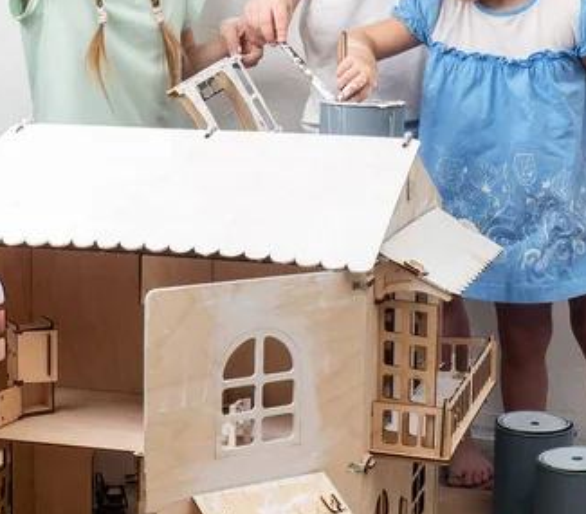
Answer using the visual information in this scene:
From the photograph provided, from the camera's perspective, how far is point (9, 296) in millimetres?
1579

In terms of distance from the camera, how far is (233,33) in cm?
192

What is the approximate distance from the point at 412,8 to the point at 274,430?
67 cm

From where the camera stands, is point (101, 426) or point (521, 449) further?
point (521, 449)

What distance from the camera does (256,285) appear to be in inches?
49.8

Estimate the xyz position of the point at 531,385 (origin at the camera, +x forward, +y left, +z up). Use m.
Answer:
(1.96, -0.32, -0.17)

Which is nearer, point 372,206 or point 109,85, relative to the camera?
point 372,206

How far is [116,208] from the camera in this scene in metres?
1.38

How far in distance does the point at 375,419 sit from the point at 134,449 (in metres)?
0.23

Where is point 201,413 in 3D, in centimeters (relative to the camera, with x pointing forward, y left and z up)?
(126, 8, -14)

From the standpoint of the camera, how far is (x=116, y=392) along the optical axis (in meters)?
1.59

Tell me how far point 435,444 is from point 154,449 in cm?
29

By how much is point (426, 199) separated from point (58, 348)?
44cm

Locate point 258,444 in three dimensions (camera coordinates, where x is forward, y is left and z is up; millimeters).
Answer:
(1303, 31, -169)

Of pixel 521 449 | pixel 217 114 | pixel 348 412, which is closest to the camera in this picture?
pixel 348 412

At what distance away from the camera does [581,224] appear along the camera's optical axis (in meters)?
1.79

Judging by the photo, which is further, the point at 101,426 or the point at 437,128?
the point at 437,128

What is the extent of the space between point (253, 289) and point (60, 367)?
42 cm

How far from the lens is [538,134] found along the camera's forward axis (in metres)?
1.77

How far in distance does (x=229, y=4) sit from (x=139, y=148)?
0.74m

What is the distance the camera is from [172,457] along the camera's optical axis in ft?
4.11

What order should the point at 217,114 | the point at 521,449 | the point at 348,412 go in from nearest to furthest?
1. the point at 348,412
2. the point at 521,449
3. the point at 217,114

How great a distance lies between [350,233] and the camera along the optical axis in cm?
133
